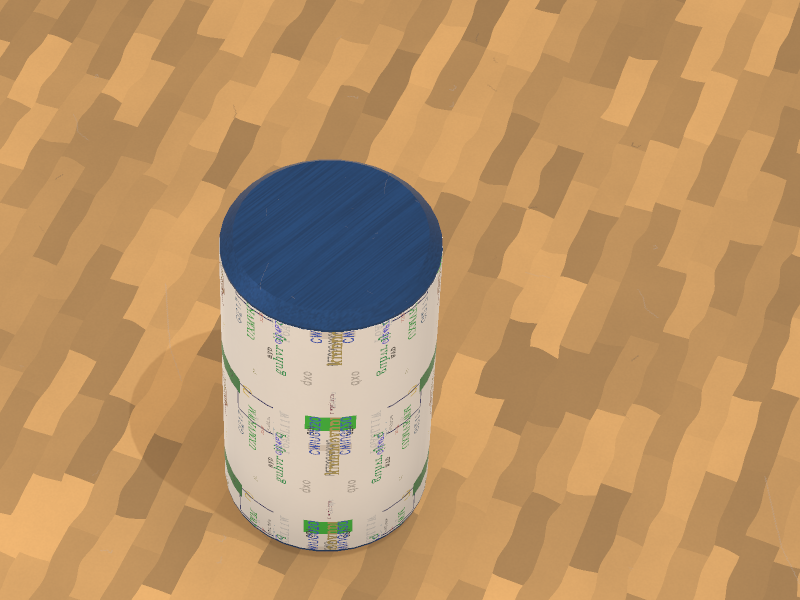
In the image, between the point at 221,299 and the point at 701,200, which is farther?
the point at 701,200

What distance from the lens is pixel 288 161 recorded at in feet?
3.234

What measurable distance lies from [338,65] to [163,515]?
210 mm

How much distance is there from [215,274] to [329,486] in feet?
0.428

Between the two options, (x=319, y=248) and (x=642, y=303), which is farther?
(x=642, y=303)

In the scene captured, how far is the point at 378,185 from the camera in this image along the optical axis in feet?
2.681

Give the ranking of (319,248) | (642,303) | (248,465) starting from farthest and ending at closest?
(642,303) > (248,465) > (319,248)

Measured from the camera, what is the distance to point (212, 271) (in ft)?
3.124

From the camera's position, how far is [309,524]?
0.864 m

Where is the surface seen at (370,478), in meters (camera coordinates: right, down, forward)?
(-0.009, 0.055, 0.849)

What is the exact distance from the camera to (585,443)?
0.911 metres

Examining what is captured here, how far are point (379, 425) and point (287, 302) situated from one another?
2.43 inches

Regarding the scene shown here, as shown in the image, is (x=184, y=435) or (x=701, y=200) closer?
(x=184, y=435)

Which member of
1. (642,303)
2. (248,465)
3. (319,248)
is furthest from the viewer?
(642,303)

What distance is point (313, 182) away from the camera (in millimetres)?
817

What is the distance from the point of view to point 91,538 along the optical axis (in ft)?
2.889

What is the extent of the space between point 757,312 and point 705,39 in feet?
0.433

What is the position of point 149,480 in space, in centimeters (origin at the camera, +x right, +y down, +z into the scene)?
(-8.2, 5.9, 89.6)

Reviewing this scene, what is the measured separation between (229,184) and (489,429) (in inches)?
5.50

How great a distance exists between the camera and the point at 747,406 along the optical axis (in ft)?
3.028

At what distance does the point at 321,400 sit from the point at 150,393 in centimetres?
12.1

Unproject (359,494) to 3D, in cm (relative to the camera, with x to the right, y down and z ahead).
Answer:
(-1.3, 6.1, 85.4)

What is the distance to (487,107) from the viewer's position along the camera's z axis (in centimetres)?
100.6
